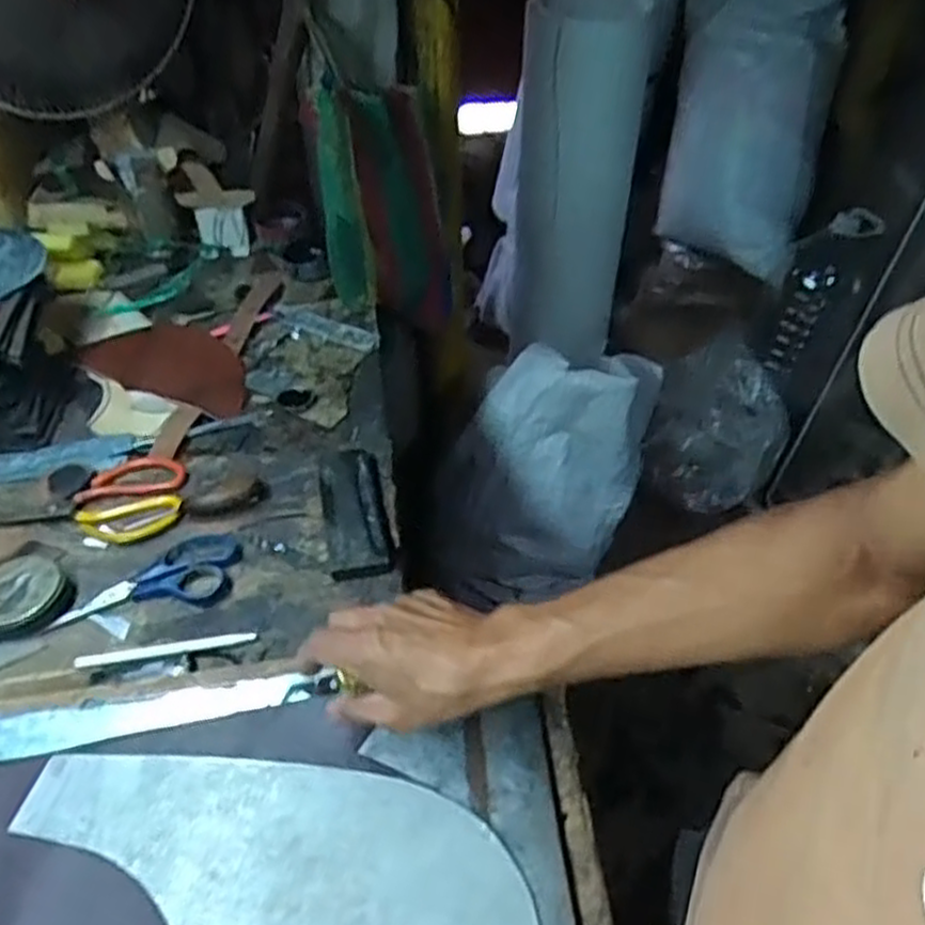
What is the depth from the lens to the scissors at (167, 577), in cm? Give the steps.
Opposite edges: (49, 627), (242, 547)
Real size across the line of sight ≈ 18.1 cm
Size in pixels = √((242 − 49)² + (627 − 547)²) = 209 px
Focal length ≈ 820 px
Depth = focal length × real size / size in pixels = 820 × 18.1 / 209 = 71.0 cm
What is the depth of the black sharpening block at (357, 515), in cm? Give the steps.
Opposite edges: (345, 448), (364, 578)
Real size across the line of sight ≈ 12.0 cm
Size in pixels = √((364 − 345)² + (578 − 448)²) = 131 px
Depth = focal length × real size / size in pixels = 820 × 12.0 / 131 = 75.1 cm
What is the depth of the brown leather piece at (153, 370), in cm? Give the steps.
Opposite edges: (77, 349), (244, 404)
Real size across the line of sight ≈ 20.8 cm
Size in pixels = √((244 − 77)² + (404 − 349)²) = 176 px
Depth = focal length × real size / size in pixels = 820 × 20.8 / 176 = 96.9 cm
